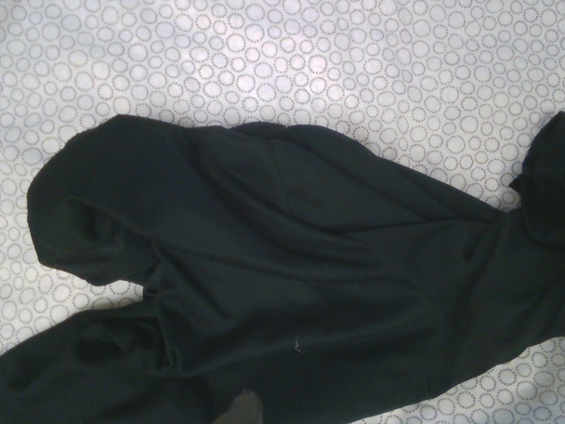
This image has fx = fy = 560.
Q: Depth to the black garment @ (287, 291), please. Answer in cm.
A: 41.6 cm
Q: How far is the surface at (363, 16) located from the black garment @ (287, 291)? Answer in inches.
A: 8.8 in
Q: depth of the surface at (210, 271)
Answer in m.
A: 0.414 m
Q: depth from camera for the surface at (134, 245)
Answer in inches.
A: 16.2 in
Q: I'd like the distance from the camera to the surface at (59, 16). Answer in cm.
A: 44.2 cm
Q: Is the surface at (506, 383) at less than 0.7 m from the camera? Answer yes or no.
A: Yes
